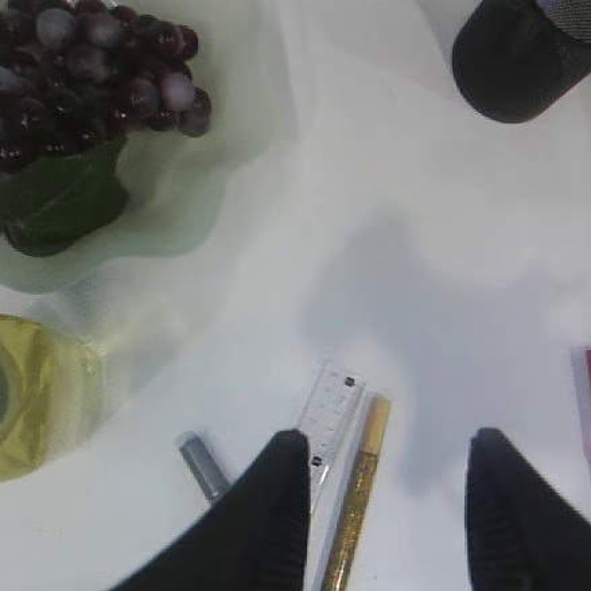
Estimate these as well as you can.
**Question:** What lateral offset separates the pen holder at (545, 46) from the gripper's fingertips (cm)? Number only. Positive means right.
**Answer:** +8.7

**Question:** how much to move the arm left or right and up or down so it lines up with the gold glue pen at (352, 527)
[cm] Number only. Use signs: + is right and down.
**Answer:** [-1.9, +18.3]

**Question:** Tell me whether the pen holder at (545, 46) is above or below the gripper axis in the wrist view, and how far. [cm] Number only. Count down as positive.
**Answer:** -7.2

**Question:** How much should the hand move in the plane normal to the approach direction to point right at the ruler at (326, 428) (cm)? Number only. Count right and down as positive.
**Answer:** [-3.4, +13.6]

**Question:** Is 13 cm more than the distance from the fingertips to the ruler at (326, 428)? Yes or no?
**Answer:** no

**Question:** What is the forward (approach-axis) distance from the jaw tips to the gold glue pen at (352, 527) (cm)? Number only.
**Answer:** 20.6

